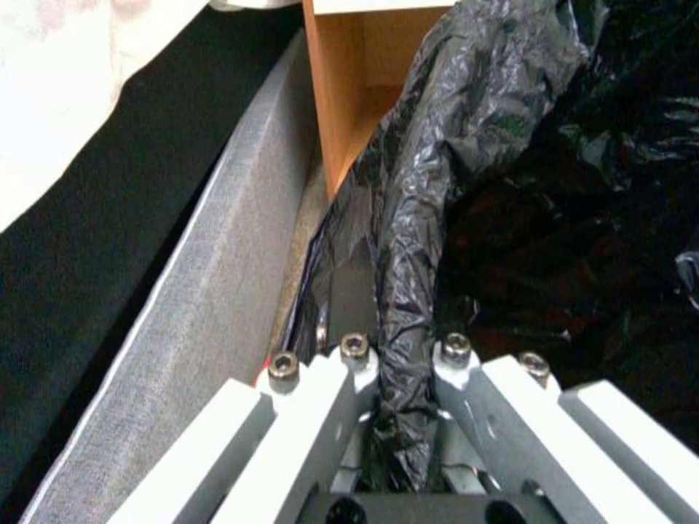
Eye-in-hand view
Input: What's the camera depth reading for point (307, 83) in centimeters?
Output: Point (307, 83) sits about 70.3 cm away.
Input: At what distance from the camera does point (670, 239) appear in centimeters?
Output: Estimated at 18.4 cm.
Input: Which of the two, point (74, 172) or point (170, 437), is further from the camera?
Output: Point (170, 437) is the more distant one.
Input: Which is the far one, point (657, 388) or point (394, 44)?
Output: Farther: point (394, 44)
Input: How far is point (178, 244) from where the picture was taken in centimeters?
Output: It's roughly 37.0 cm from the lens.
